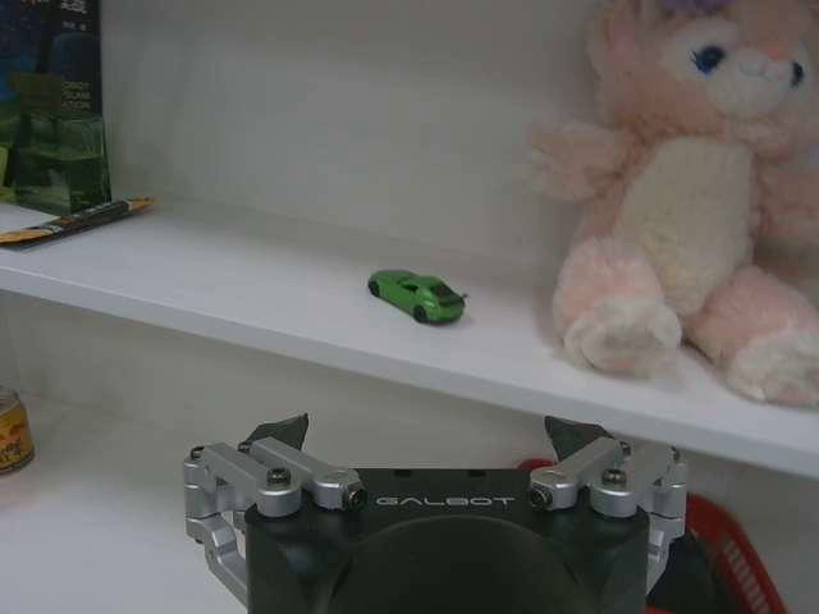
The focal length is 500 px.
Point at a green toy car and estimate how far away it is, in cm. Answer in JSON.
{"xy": [419, 293], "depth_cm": 37.9}
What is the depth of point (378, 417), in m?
0.66
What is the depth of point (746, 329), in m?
0.33
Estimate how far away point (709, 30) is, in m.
0.34
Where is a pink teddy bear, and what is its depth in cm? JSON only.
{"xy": [677, 219], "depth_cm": 36.1}
